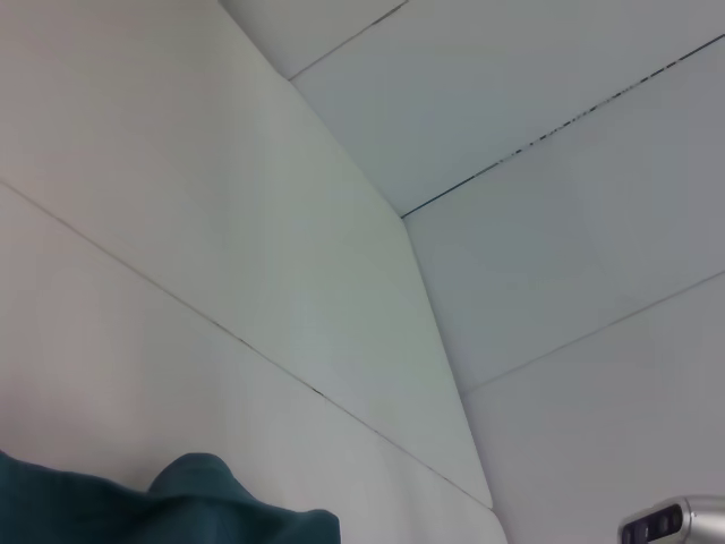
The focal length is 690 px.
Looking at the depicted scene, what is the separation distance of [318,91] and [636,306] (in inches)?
22.75

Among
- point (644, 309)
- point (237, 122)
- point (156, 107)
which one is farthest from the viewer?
point (644, 309)

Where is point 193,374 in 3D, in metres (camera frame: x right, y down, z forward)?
(-0.110, 0.066, 0.468)

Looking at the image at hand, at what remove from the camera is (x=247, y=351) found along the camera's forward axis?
1.806 ft

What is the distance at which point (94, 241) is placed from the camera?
0.441 meters

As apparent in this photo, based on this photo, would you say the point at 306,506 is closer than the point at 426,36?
Yes

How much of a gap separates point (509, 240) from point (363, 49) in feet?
1.337

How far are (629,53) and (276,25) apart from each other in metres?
0.570

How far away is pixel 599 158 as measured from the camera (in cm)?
116.1

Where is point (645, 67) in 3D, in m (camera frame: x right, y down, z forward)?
(0.476, -0.346, 1.147)

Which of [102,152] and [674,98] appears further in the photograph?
[674,98]

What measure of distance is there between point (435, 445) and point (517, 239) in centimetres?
45.4

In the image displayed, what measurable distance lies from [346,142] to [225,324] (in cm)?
68.2

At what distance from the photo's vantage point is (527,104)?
1168mm

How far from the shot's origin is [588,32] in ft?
3.531

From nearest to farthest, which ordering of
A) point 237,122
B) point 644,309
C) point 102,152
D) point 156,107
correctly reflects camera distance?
point 102,152 → point 156,107 → point 237,122 → point 644,309

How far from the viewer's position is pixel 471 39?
1.048 m

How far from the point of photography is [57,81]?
1.609ft

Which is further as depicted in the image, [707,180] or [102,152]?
[707,180]

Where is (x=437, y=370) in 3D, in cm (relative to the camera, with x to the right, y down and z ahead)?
(12.5, 14.1, 104.9)

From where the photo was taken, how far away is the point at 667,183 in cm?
108.2

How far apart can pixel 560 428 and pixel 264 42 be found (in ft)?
2.290

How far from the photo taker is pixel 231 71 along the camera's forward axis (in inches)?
33.14
